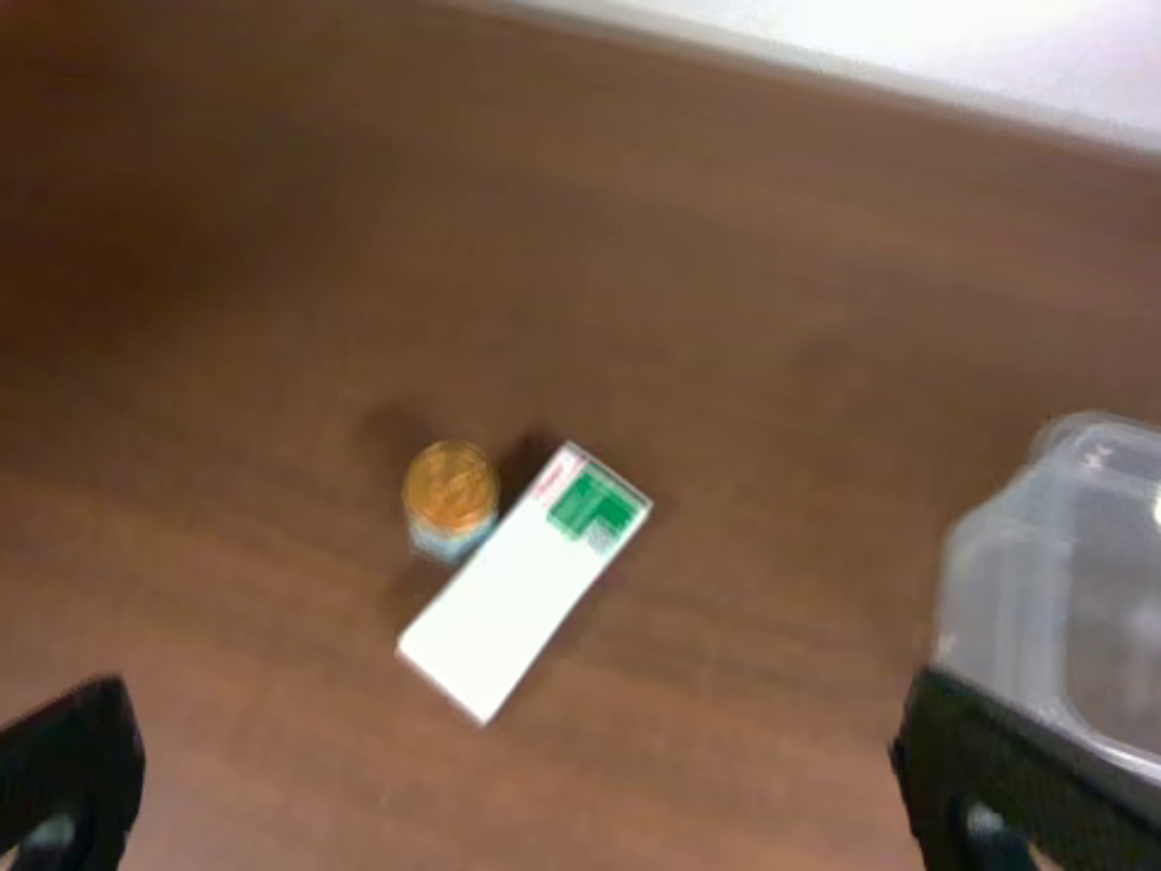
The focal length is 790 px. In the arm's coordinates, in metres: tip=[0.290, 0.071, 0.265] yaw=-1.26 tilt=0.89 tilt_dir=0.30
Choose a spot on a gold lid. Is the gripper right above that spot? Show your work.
Gold lid: at (453, 482)
Where the gripper would land: (510, 780)
Error right in the image: about -0.027 m
Error up in the image: about 0.119 m
Image right, in the arm's axes = (cos(yaw), sin(yaw)) = (cos(-1.26), sin(-1.26)) = (0.306, -0.952)
Image up, in the arm's axes = (-sin(yaw), cos(yaw)) = (0.952, 0.306)
Move = error right * image right + error up * image up = -0.027 * (0.306, -0.952) + 0.119 * (0.952, 0.306) = (0.105, 0.062) m
Target = tip + move = (0.290, 0.071) + (0.105, 0.062) = (0.395, 0.133) m
Distance to move = sqrt(0.105^2 + 0.062^2) = 0.122 m
Lined up (within 0.02 m)? 0.122 >= 0.02, so no
